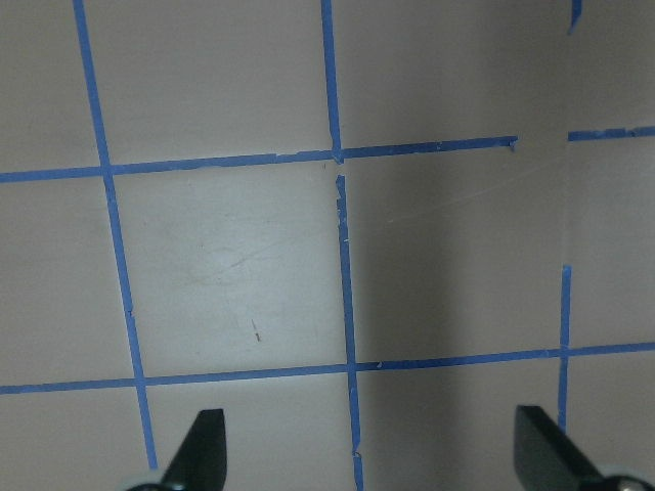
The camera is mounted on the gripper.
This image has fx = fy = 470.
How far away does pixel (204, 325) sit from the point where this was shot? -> Roughly 20.6 inches from the viewpoint.
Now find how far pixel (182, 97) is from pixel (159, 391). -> It comes to 12.7 inches.
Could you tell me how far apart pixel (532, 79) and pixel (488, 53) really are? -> Looks like 2.0 inches.
